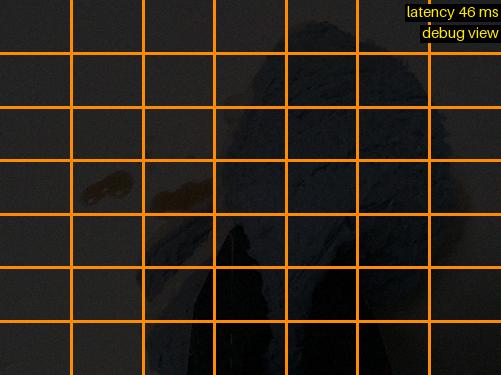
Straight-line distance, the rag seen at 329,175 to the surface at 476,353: 2.8 inches.
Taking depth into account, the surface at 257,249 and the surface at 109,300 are 3.0 inches apart.
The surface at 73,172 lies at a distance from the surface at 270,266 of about 4.8 inches.
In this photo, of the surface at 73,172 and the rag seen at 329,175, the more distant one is the surface at 73,172.
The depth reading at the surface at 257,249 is 3.5 inches.
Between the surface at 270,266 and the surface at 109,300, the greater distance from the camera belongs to the surface at 109,300.
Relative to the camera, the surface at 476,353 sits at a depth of 4.5 inches.
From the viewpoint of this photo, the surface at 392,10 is 7.5 inches away.
